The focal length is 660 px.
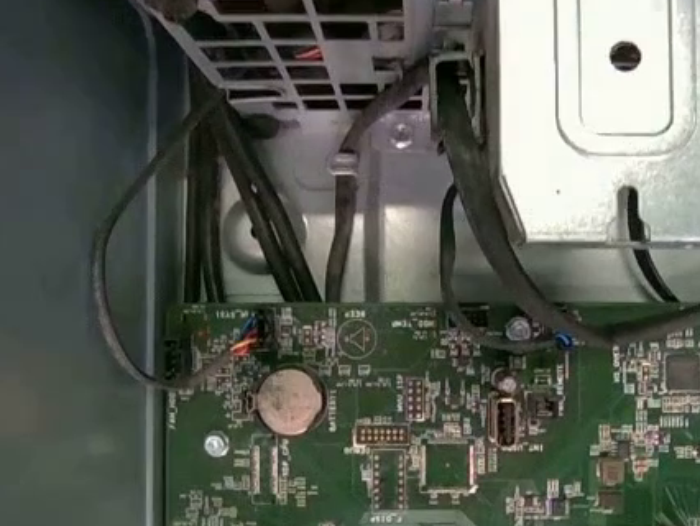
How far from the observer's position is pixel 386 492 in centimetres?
19.9

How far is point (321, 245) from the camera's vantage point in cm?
22.4

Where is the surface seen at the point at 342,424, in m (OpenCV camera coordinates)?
(-0.002, 0.051, 0.202)

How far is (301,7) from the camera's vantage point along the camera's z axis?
148 millimetres

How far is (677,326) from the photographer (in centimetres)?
18.7

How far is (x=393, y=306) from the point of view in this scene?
0.670 feet

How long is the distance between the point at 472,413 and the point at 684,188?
103 millimetres

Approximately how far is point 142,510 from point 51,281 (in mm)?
82

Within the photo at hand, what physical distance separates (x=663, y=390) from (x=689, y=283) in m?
0.039

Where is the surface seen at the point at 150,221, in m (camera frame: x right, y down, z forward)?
(-0.060, -0.012, 0.205)

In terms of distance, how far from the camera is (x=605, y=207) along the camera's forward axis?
0.394 ft

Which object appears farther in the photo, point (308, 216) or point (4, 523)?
point (308, 216)

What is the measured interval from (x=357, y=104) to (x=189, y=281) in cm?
7.9

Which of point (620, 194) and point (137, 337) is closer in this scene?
point (620, 194)

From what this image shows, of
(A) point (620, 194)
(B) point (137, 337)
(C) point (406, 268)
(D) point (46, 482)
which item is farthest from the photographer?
(C) point (406, 268)

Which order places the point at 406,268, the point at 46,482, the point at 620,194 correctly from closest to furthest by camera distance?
the point at 620,194 < the point at 46,482 < the point at 406,268

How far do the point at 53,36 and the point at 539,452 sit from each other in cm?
17.1

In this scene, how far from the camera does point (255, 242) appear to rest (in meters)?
0.225

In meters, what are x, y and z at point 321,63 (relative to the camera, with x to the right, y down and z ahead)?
(-0.007, -0.053, 0.179)

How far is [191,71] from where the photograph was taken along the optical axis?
0.698 feet

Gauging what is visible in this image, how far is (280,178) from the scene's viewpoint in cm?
22.9

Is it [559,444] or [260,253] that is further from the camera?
[260,253]

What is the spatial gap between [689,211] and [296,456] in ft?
0.446
